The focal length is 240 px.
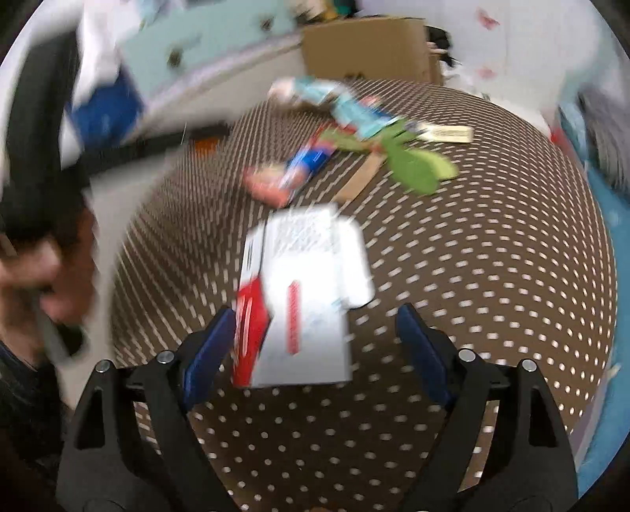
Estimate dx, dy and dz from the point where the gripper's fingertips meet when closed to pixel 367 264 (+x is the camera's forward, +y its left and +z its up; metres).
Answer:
(0.011, -0.029, 0.023)

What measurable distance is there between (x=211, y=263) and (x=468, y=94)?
428 mm

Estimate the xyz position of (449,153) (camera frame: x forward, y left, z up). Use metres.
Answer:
(0.193, -0.125, 0.084)

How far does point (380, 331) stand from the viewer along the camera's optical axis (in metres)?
0.114

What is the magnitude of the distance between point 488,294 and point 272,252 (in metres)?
0.134

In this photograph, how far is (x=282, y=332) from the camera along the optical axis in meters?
0.120

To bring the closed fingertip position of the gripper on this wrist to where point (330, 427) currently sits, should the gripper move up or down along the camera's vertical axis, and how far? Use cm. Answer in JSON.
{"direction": "down", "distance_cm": 5.1}

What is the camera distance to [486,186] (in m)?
0.158

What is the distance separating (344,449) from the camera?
82 mm

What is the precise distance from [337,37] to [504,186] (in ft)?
2.835

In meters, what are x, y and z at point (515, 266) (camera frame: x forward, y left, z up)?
(0.113, -0.124, -0.015)

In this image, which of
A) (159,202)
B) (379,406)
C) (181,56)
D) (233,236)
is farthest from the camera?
(181,56)

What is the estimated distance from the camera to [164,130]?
89 mm

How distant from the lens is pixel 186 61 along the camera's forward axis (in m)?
0.540

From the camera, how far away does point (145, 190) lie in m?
0.544

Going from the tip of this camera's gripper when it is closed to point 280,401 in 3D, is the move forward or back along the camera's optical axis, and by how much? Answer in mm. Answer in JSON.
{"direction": "back", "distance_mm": 25}

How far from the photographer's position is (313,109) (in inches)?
12.20

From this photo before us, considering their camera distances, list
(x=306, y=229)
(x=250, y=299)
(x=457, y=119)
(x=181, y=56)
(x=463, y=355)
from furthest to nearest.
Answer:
1. (x=181, y=56)
2. (x=457, y=119)
3. (x=306, y=229)
4. (x=250, y=299)
5. (x=463, y=355)

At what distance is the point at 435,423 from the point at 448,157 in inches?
8.07

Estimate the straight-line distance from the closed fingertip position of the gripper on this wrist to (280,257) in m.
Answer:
0.041

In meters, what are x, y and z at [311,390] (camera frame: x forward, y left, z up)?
(0.104, 0.002, -0.073)

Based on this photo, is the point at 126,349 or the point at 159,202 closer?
the point at 126,349

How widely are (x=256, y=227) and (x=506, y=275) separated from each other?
17.8 centimetres

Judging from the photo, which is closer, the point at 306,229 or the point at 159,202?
the point at 306,229

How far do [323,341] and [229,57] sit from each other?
3.146 ft

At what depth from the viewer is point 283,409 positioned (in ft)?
0.332

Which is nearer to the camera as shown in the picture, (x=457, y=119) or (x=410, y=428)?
(x=410, y=428)
